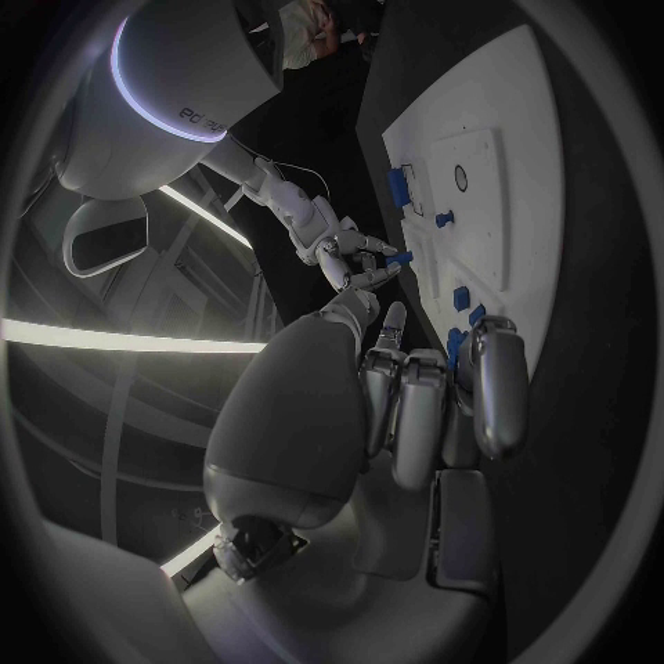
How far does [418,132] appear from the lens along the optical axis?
16.7 centimetres

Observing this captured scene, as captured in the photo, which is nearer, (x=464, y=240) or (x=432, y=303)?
(x=464, y=240)

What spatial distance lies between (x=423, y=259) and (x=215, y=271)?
374.1cm

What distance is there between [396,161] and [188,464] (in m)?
3.100

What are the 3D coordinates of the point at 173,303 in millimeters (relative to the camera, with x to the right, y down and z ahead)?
(-2382, -346, 2170)

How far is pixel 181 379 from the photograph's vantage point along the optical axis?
212.2 centimetres

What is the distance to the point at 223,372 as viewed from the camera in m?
2.925

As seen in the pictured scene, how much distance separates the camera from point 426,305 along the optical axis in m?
0.409

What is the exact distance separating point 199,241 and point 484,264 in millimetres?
3800

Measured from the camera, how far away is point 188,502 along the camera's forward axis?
5.503 feet

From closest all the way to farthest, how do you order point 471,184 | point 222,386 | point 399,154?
point 471,184 < point 399,154 < point 222,386

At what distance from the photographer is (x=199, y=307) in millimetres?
2685

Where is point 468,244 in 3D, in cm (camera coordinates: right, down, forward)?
(13.7, -7.3, 15.7)

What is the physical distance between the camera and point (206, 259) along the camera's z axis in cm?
285.3

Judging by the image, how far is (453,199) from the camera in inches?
6.04

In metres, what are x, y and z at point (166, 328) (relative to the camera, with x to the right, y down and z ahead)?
(-2.344, -0.049, 2.010)

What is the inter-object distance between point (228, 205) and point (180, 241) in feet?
6.020

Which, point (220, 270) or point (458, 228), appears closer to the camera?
point (458, 228)

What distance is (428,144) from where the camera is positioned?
16.1 centimetres

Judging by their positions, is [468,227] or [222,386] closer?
[468,227]

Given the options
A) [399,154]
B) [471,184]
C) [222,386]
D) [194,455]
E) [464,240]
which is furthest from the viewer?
[222,386]

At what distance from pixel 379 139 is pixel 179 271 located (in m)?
3.222

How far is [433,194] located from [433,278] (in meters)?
0.125
